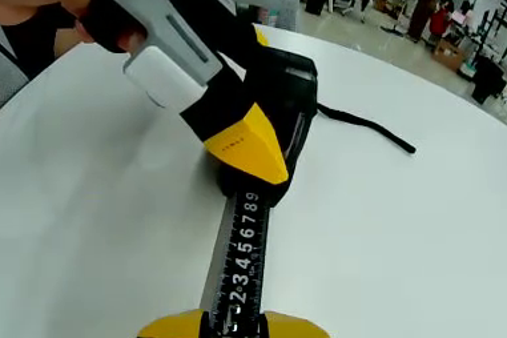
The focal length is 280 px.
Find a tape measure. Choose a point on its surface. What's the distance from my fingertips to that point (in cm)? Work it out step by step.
Where the fingertips would meet: at (246, 307), depth: about 12.5 cm
Tape measure: at (234, 316), depth: about 11.7 cm
Forward = object depth - fingertip depth = 11.7 - 12.5 = -0.8 cm
Right of the fingertips: about -0.5 cm
Down from the fingertips: about 0.0 cm
Distance = sqrt(forward^2 + right^2 + down^2) = sqrt((-0.8)^2 + (-0.5)^2 + 0.0^2) = 0.9 cm
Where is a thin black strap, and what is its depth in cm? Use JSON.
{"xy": [341, 116], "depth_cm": 26.5}
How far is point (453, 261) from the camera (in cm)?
17.5
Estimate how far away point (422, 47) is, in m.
3.536
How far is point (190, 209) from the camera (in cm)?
17.7
